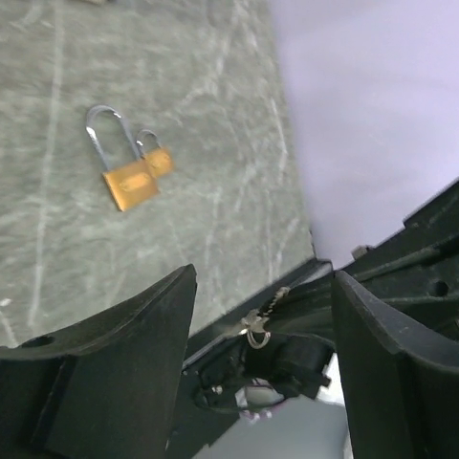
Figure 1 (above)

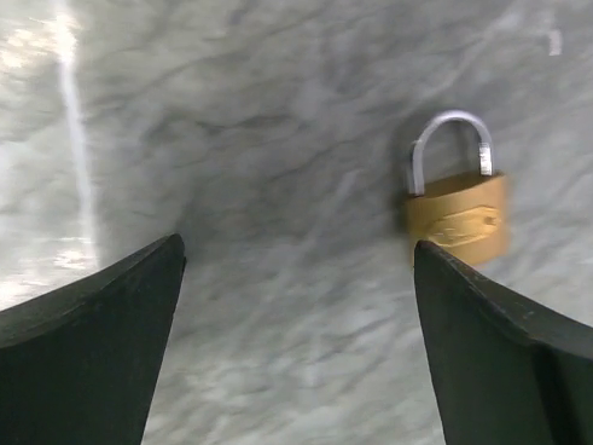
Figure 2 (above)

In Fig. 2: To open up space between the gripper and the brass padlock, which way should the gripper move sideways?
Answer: Left
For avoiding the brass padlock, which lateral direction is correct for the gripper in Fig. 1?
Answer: Right
